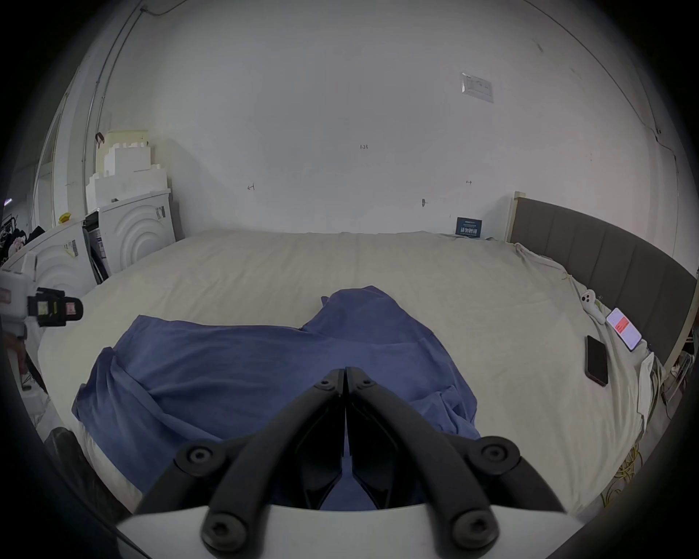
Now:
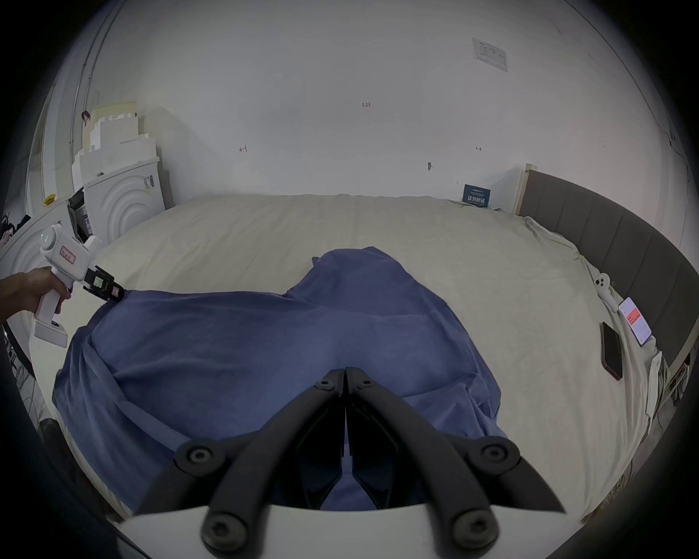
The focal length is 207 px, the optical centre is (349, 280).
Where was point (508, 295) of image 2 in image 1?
[491, 322]
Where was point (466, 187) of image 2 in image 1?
[459, 219]
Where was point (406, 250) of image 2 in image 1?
[401, 287]
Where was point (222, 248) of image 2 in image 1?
[240, 285]
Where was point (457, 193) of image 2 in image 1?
[451, 226]
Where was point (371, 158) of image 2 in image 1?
[369, 198]
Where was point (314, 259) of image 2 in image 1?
[323, 298]
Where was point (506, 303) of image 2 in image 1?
[488, 329]
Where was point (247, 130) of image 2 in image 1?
[254, 169]
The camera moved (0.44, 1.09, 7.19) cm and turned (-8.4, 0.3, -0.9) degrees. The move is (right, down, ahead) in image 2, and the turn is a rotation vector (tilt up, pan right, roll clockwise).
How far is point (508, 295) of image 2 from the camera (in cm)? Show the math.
Match in image 1: (491, 322)
Lens distortion: too large to triangulate
Depth ≈ 31.3 cm
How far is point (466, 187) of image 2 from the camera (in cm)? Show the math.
Match in image 1: (459, 219)
Lens distortion: too large to triangulate
Depth ≈ 93.1 cm
